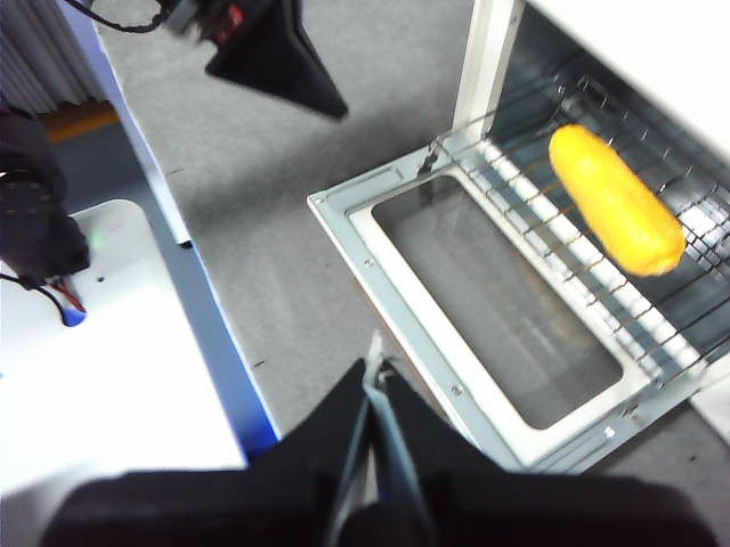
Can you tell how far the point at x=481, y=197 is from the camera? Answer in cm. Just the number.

49.1

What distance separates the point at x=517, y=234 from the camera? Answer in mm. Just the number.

468

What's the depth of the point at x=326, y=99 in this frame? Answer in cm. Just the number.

33.2

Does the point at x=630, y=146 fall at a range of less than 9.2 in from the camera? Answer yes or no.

no

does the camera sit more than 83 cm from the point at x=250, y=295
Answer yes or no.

no

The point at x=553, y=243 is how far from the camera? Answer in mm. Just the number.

437

